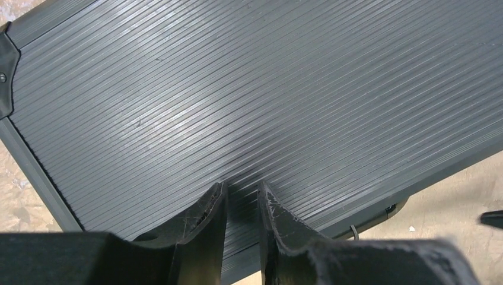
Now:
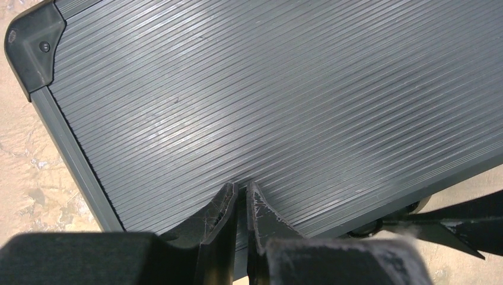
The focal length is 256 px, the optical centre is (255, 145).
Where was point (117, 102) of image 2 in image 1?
[79, 129]
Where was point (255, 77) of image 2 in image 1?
[214, 97]
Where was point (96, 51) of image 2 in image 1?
[54, 79]
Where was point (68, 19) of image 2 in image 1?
[23, 48]
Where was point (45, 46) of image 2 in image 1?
[1, 76]
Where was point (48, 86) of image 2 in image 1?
[8, 117]
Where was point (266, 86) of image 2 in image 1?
[226, 105]
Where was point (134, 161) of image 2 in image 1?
[101, 186]
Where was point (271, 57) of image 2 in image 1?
[230, 76]
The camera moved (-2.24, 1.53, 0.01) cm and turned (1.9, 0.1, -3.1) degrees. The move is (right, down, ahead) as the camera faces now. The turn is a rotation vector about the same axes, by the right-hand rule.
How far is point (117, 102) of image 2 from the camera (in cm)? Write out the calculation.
Match in image 1: (79, 129)
Lens distortion: small
With the camera's turn undone = (79, 129) rotated by (-1.9, -0.1, 3.1) degrees = (80, 128)
Shift in x = 80 - 117 = -37 px
Pixels from centre = 80 - 255 = -175 px
Depth = (focal length * move right - pixels from centre * move ahead) / shift = (256 * (-2.24) - (-175) * 0.01) / (-37) = (-573.44 - (-1.75)) / (-37) = -571.69 / (-37) = 15.5 cm
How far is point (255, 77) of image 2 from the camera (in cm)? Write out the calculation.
Match in image 1: (214, 97)
Lens distortion: small
With the camera's turn undone = (214, 97) rotated by (-1.9, -0.1, 3.1) degrees = (216, 104)
Shift in x = 216 - 255 = -39 px
Pixels from centre = 216 - 255 = -39 px
Depth = (focal length * move right - pixels from centre * move ahead) / shift = (256 * (-2.24) - (-39) * 0.01) / (-39) = (-573.44 - (-0.39)) / (-39) = -573.05 / (-39) = 14.7 cm
